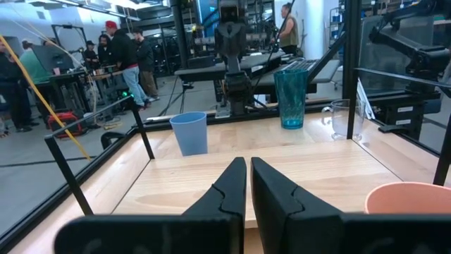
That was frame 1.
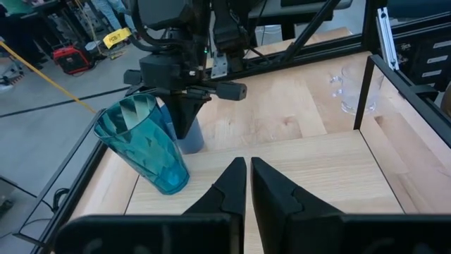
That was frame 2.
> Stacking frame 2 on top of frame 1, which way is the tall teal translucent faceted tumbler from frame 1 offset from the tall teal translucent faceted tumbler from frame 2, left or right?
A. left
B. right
B
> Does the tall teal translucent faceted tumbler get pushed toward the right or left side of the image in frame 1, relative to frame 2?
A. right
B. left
A
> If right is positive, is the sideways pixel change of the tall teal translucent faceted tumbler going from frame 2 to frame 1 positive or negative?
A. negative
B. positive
B
